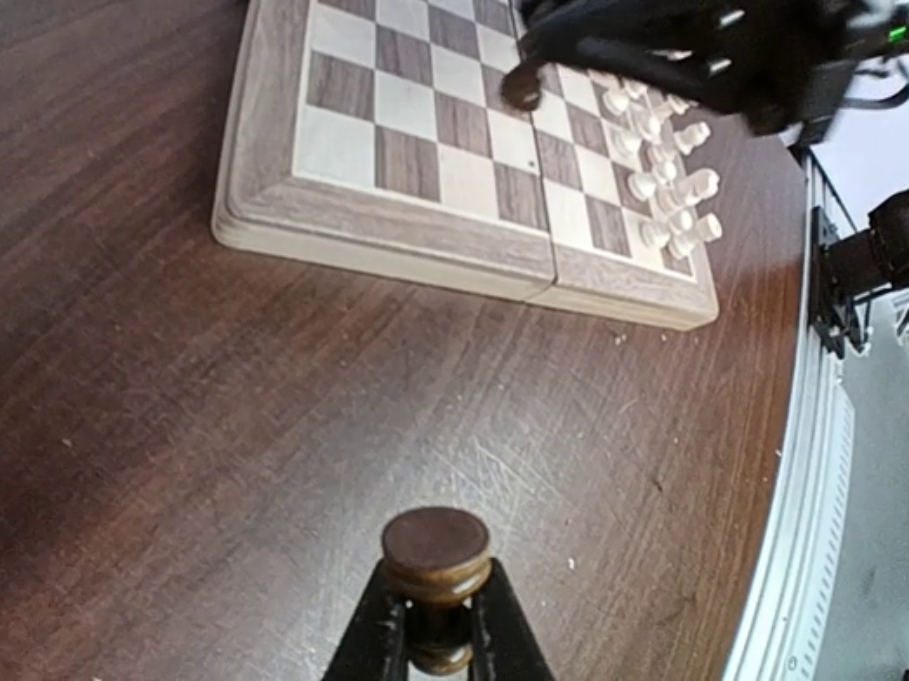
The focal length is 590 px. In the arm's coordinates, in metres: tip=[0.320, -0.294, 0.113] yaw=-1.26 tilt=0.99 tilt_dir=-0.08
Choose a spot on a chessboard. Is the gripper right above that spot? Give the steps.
Chessboard: pixel (379, 158)
Spot straight below the gripper: (278, 560)
Gap right in the picture ≈ 0.017 m
Gap up in the picture ≈ 0.150 m
Picture right, in the arm's axes = (cos(yaw), sin(yaw)) = (cos(-1.26), sin(-1.26)) = (0.306, -0.952)
Picture up, in the arm's axes = (-sin(yaw), cos(yaw)) = (0.952, 0.306)
Move = gap right × picture right + gap up × picture up = 0.017 × (0.306, -0.952) + 0.150 × (0.952, 0.306) = (0.148, 0.030) m
Target = tip + move = (0.320, -0.294) + (0.148, 0.030) = (0.468, -0.264) m
Distance to move = √(0.148² + 0.030²) = 0.151 m
Lined up (within 0.02 m)? 0.151 ≥ 0.02, so no
